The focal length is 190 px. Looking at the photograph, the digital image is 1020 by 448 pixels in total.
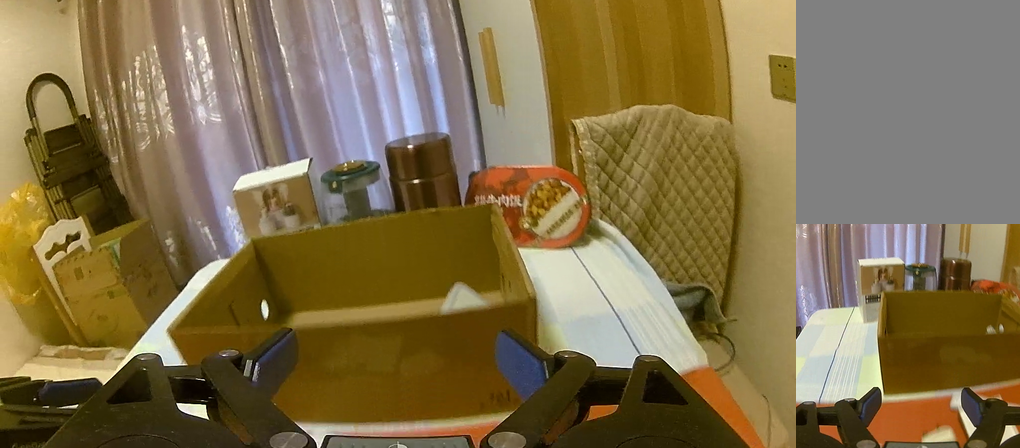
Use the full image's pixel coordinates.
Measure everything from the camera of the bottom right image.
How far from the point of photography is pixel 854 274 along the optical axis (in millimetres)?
1371

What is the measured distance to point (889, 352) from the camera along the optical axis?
0.280 meters

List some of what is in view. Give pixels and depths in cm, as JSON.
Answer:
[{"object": "table", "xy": [826, 356], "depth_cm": 43.2}, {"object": "box", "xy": [960, 359], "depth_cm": 30.1}]

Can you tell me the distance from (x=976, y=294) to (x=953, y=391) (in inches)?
10.60

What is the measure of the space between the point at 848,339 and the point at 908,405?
0.271 metres

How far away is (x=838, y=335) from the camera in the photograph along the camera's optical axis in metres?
0.516

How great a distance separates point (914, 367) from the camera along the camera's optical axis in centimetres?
30.1

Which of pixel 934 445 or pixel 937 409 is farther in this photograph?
pixel 937 409

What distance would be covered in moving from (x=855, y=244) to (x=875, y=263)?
949mm

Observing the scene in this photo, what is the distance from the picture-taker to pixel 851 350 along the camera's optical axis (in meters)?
0.459

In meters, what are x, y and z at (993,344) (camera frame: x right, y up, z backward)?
(0.141, -0.013, -0.292)

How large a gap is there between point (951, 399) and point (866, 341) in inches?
10.72

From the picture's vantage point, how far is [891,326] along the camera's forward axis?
19.34 inches

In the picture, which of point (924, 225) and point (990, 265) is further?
point (924, 225)

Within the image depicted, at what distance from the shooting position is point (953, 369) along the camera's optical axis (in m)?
0.314

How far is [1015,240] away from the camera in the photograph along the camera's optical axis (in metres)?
0.617

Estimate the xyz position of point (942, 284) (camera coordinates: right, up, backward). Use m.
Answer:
(0.113, 0.172, -0.609)

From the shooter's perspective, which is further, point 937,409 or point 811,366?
point 811,366
